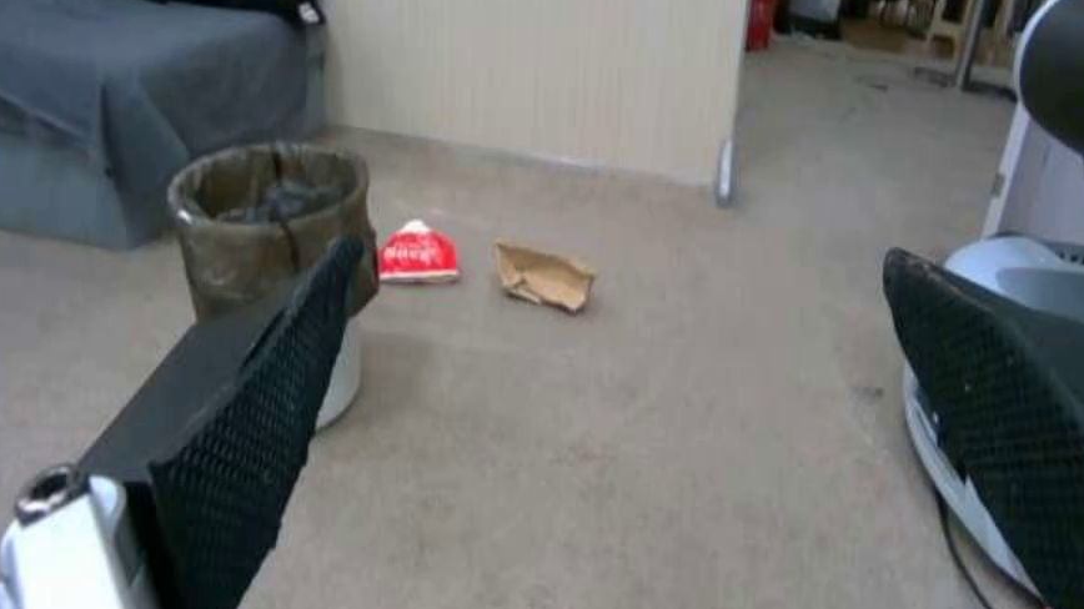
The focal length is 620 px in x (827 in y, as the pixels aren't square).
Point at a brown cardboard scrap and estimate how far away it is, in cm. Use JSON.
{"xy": [545, 278], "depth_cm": 116.7}
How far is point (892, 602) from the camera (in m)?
0.713
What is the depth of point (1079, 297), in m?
0.804
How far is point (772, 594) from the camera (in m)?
0.709
